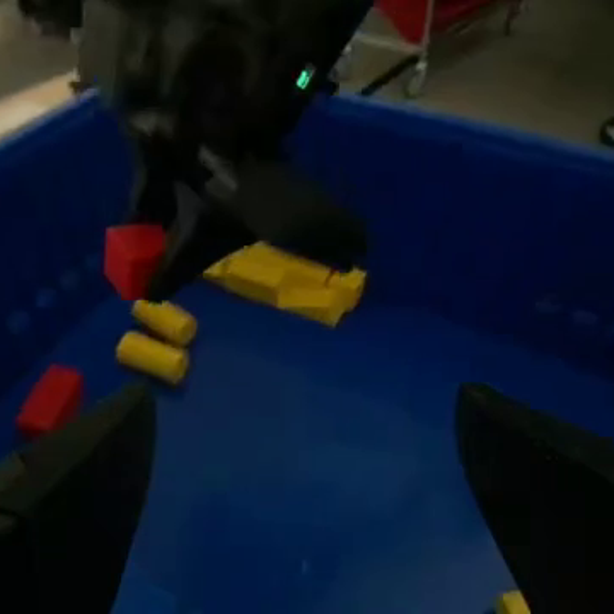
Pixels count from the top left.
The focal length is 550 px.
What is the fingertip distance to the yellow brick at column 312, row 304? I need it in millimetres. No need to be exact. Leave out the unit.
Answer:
447
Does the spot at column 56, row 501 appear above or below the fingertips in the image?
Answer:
below
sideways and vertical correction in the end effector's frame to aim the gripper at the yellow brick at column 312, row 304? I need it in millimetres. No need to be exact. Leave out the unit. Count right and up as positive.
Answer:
(40, -127)
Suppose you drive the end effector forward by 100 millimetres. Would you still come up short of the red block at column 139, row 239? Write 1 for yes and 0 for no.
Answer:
1
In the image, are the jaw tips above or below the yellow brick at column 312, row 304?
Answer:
below
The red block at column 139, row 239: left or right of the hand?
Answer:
left
